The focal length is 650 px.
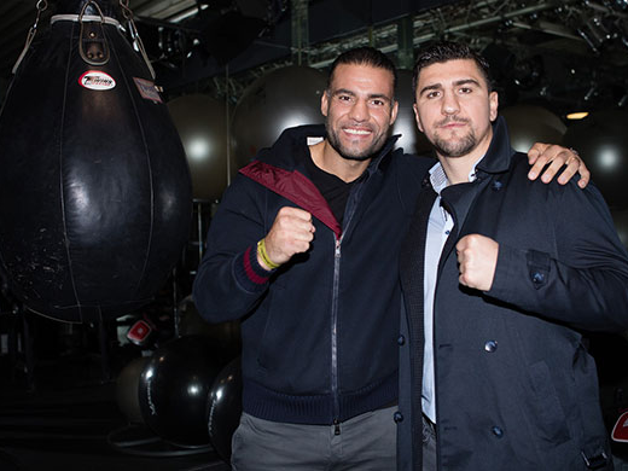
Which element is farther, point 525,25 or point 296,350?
point 525,25

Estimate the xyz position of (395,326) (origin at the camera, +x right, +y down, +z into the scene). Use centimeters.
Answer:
(21, 24, 170)

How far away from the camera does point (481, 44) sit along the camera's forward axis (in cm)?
785

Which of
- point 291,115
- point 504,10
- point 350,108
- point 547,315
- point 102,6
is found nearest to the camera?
point 547,315

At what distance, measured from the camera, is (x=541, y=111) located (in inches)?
158

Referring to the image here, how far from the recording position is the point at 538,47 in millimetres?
7973

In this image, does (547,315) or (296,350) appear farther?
(296,350)

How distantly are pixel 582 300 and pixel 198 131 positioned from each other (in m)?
2.88

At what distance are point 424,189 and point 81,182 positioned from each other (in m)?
0.81

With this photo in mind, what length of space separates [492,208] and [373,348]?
1.64 feet

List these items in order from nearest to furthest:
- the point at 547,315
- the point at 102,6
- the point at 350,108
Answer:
the point at 547,315
the point at 102,6
the point at 350,108

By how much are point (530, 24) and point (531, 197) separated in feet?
19.9

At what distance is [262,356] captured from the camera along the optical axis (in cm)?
170

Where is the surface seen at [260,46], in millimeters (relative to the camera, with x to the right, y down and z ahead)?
(-434, -1535, 5318)

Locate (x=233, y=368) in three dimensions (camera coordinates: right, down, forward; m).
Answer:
(-0.37, 0.62, 3.04)

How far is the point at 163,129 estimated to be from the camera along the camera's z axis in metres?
1.41

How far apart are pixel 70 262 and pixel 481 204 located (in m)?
0.85

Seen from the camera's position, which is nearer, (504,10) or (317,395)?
(317,395)

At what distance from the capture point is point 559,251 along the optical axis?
1302 millimetres

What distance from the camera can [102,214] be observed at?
4.19 feet

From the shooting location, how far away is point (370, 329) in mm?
1649

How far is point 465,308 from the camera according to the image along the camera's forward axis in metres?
1.36

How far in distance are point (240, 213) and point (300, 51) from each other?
2.83 m
